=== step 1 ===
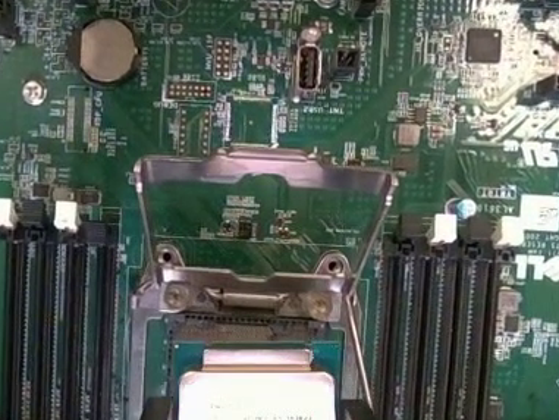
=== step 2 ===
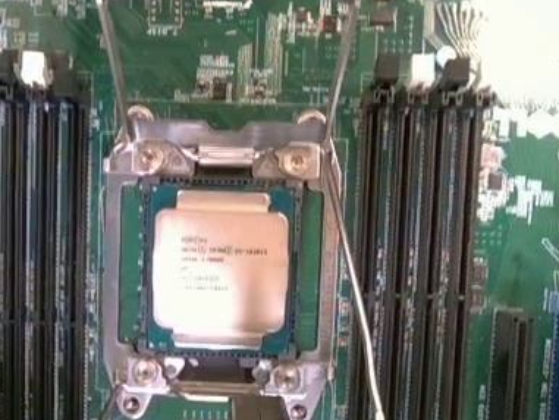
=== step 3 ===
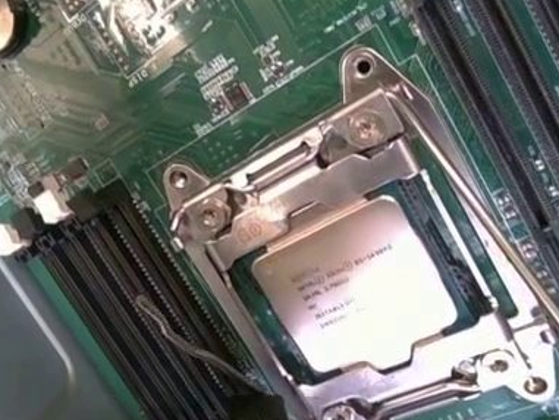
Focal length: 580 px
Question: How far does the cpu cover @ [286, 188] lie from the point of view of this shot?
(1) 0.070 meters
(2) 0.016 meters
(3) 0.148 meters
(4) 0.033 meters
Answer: 3

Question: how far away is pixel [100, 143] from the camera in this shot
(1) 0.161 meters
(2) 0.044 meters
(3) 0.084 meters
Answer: 1

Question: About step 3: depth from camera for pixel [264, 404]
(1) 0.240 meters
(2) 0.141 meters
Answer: 2

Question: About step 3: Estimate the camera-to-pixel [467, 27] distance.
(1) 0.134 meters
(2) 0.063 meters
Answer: 1

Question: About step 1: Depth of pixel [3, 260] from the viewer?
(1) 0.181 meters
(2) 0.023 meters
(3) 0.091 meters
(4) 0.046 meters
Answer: 1

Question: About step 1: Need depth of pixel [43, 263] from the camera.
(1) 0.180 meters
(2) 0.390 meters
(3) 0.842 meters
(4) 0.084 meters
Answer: 1

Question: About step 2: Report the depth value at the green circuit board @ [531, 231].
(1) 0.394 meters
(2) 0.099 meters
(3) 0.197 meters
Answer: 3

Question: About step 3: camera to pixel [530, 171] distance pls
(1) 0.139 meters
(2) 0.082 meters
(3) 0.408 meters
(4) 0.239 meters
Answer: 1

